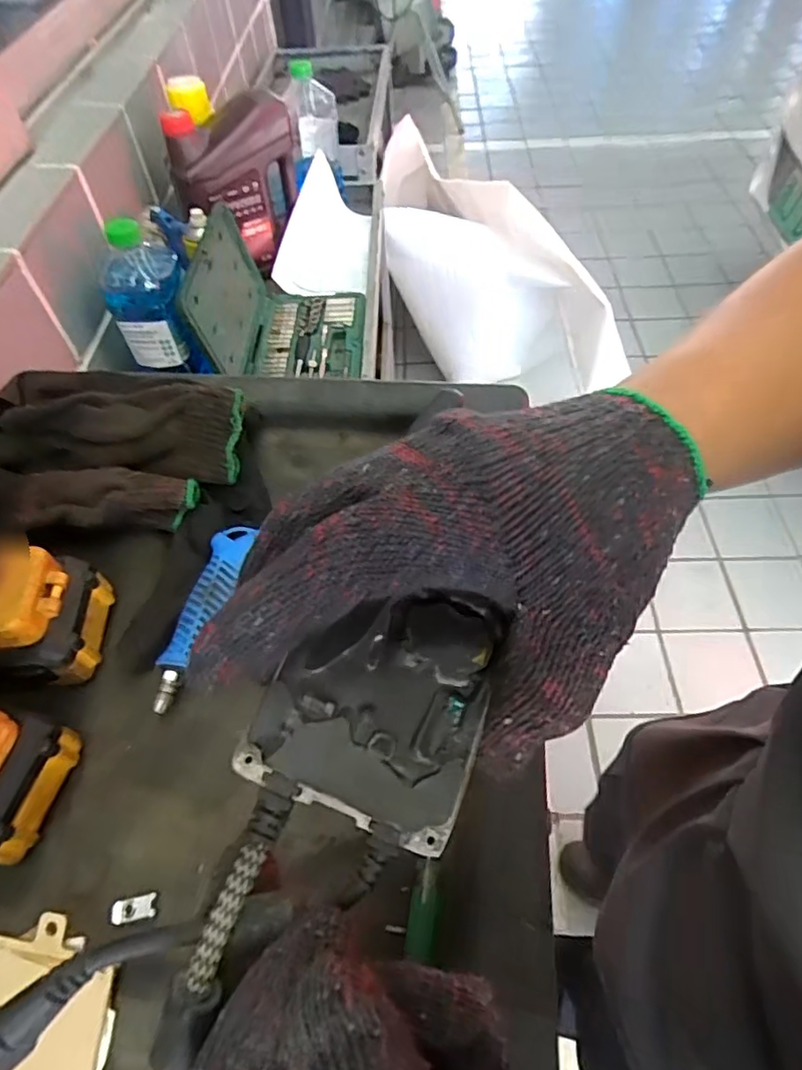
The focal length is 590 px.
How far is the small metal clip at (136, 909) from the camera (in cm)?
33.0
